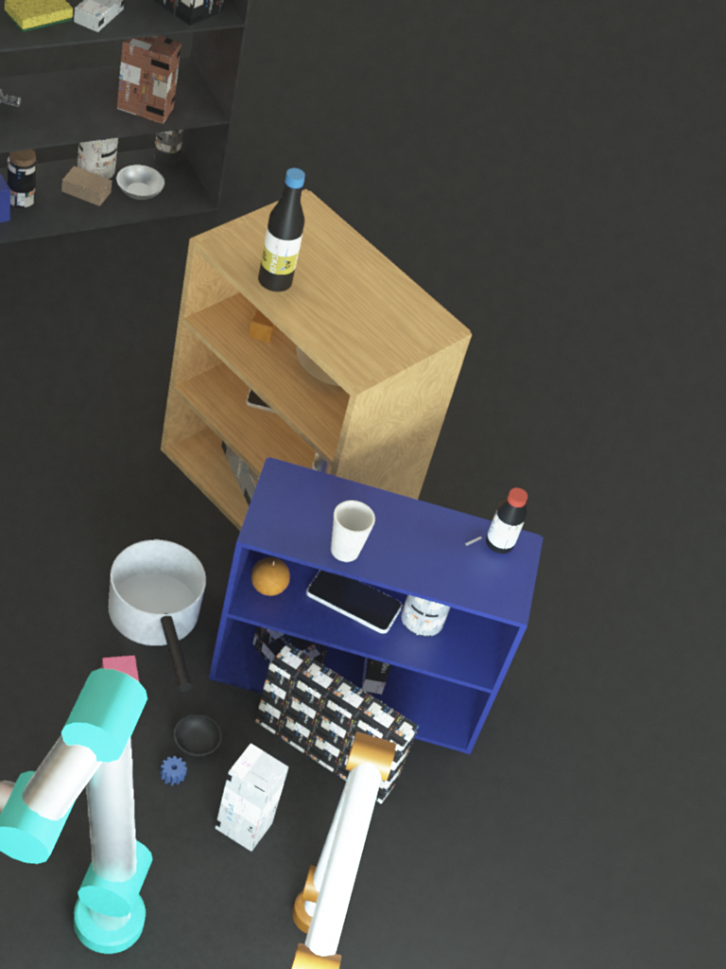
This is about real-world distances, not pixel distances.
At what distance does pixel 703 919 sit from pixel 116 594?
1159 mm

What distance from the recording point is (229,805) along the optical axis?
2.631 m

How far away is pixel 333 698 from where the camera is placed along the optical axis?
269.4 cm

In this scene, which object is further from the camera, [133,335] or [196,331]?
[133,335]

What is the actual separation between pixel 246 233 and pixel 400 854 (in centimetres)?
110.8

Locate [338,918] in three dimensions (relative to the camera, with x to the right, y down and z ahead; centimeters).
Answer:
(-3.2, 57.5, 214.6)

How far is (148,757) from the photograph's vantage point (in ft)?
9.076

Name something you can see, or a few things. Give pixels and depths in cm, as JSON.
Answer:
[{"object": "cup", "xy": [351, 529], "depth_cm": 262.6}, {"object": "box", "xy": [328, 714], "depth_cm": 271.6}]

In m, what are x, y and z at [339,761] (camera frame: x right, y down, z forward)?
(-0.040, 0.475, 2.782)

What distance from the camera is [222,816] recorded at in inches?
104.86

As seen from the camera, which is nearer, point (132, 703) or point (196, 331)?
point (132, 703)

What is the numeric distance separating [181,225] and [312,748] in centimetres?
139.8

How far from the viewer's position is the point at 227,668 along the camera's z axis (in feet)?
9.525

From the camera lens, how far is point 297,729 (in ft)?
9.167

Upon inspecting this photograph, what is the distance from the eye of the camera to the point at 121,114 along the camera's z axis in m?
3.489

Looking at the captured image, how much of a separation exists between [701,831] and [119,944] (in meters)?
1.051

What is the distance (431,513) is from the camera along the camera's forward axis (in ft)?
8.919
